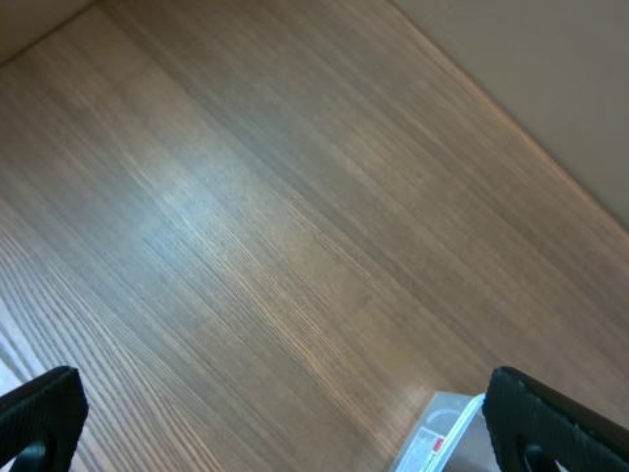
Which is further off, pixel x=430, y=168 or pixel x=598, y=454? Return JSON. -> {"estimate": "pixel x=430, y=168"}
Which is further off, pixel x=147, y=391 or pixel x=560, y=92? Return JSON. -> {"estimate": "pixel x=560, y=92"}
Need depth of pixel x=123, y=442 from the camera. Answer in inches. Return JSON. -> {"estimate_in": 15.6}
